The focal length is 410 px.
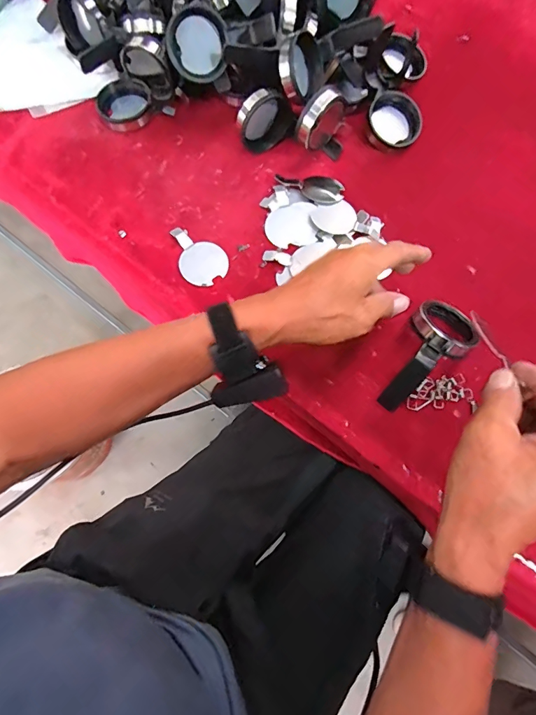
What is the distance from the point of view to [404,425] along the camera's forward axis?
419 mm

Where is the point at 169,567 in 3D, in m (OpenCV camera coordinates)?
(-0.100, 0.214, 0.421)

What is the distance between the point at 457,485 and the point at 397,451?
0.489ft

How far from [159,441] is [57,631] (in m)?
0.828

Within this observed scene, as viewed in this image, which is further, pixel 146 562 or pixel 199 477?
pixel 199 477

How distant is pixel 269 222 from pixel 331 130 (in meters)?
0.136

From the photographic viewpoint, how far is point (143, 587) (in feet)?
1.349

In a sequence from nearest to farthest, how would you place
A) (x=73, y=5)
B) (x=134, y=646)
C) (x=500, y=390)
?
(x=500, y=390) → (x=134, y=646) → (x=73, y=5)

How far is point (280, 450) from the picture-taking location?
454 mm

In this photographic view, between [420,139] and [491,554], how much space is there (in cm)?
50.0

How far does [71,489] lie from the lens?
105.2 centimetres

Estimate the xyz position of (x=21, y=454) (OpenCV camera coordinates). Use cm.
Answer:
(-17.7, 7.0, 29.7)

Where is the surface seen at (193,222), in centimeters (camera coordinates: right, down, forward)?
(-8.8, -16.0, 48.8)

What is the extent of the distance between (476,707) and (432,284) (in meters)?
0.376

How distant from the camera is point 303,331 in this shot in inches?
13.20

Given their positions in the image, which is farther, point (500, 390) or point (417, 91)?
point (417, 91)

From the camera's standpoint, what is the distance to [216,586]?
435 mm

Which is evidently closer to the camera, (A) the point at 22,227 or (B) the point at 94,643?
(B) the point at 94,643

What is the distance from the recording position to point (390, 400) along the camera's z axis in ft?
1.364

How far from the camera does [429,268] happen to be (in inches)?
18.80

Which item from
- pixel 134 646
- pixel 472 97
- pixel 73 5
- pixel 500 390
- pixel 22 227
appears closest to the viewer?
pixel 500 390

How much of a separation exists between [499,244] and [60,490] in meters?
1.079

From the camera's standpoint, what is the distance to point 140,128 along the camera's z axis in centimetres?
52.6
